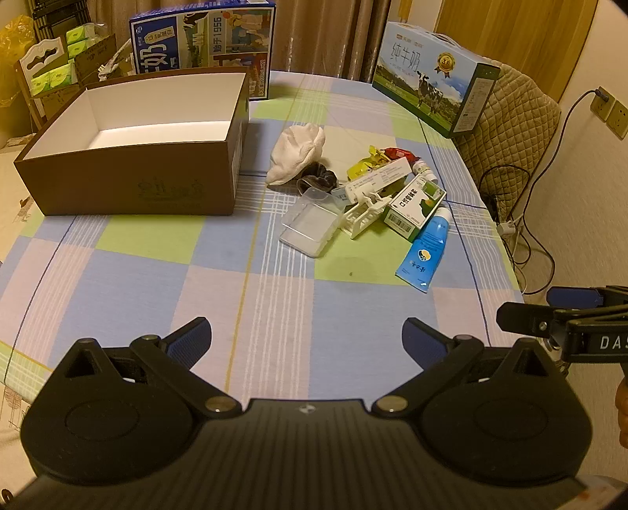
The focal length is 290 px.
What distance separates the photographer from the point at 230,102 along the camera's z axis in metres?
0.473

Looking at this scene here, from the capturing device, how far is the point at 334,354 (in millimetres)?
277

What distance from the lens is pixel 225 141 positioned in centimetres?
28.1

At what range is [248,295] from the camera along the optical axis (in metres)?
0.308

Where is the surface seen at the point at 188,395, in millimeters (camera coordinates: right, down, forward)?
(-30, 36, 61)

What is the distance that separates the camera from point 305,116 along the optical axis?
0.553m

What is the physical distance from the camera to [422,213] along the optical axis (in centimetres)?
37.6

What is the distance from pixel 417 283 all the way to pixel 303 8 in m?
1.537

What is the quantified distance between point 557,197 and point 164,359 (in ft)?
3.417

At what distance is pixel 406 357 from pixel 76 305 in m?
0.381

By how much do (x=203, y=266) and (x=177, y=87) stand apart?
34.7 cm

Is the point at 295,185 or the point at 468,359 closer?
the point at 468,359

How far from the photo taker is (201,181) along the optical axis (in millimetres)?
321

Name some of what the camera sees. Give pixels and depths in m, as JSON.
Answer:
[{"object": "checked pastel tablecloth", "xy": [275, 298], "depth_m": 0.310}]

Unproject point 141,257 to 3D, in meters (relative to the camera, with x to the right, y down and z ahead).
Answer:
(-0.205, 0.012, 0.316)

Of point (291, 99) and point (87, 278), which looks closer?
point (87, 278)

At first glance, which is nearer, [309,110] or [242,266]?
[242,266]

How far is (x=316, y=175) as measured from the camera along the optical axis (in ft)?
1.340
